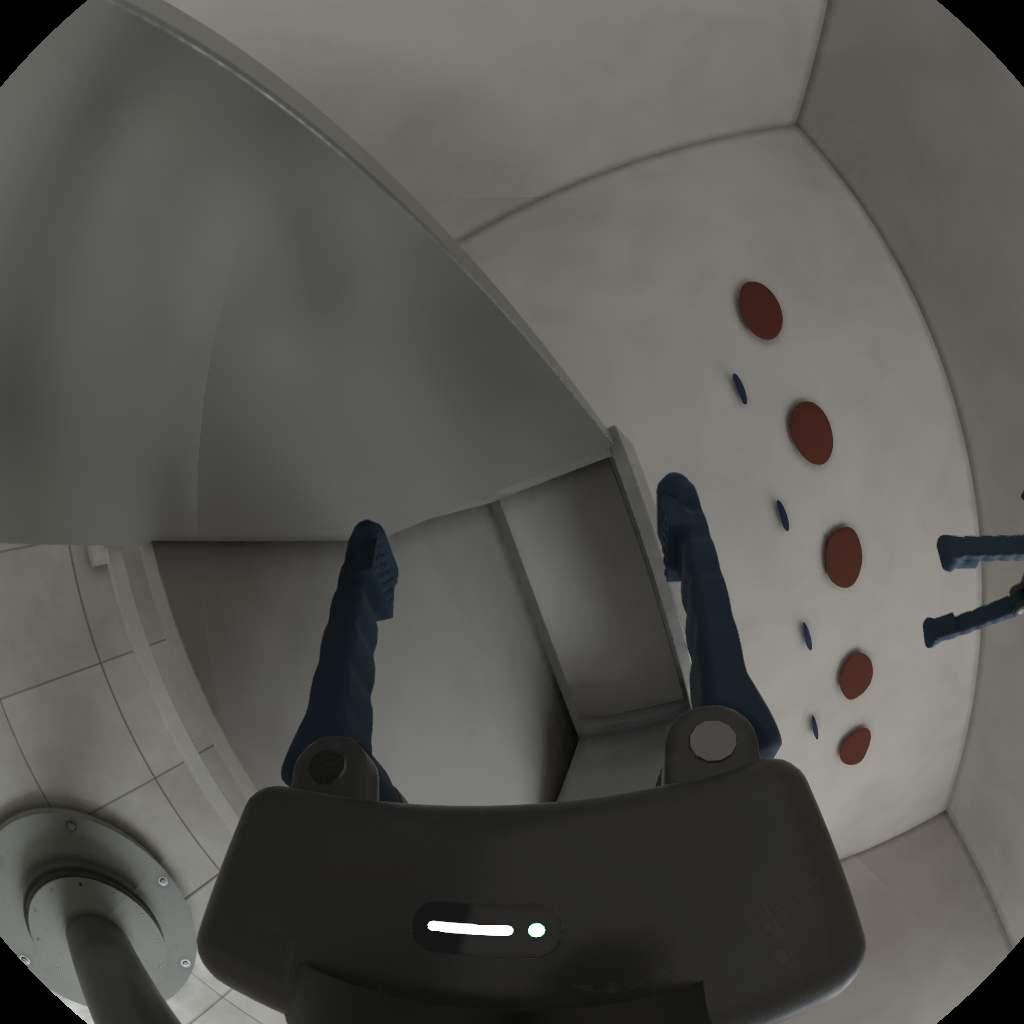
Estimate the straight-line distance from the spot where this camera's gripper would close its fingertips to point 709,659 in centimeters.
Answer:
10.9

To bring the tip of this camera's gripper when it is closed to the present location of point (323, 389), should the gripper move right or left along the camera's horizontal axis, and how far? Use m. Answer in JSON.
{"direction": "left", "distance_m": 0.094}

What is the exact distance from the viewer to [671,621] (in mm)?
442

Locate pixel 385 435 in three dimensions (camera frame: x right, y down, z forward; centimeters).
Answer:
(-8.0, -4.9, 24.3)

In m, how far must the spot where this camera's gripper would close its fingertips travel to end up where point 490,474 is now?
0.232

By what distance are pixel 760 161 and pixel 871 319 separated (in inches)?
30.24

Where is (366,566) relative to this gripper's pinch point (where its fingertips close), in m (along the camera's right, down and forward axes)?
(-0.059, 0.013, -0.034)

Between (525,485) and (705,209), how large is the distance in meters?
1.312

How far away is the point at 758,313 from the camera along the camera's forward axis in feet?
3.445

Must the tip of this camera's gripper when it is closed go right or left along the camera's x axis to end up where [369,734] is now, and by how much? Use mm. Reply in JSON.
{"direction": "left", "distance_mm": 44}

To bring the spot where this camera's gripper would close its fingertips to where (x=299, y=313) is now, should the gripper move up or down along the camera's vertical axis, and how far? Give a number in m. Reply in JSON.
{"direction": "up", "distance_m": 0.079}

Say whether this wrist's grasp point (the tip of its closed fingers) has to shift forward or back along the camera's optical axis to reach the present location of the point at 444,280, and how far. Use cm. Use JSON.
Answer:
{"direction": "back", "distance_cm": 4.7}

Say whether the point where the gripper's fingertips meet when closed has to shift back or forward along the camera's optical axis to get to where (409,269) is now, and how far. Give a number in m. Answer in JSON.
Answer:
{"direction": "back", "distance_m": 0.058}

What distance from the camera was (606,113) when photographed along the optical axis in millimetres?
846

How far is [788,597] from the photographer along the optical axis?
1160 millimetres

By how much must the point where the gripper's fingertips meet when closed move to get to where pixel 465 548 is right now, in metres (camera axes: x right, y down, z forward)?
(-0.095, 0.064, 0.601)

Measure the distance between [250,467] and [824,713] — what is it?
74.21 inches

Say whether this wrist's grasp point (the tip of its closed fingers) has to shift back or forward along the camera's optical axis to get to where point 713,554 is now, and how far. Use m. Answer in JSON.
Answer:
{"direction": "back", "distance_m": 0.063}

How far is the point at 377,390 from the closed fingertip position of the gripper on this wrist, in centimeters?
10.1

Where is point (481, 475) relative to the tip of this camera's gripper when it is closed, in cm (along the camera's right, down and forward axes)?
(-3.4, -4.3, 22.0)
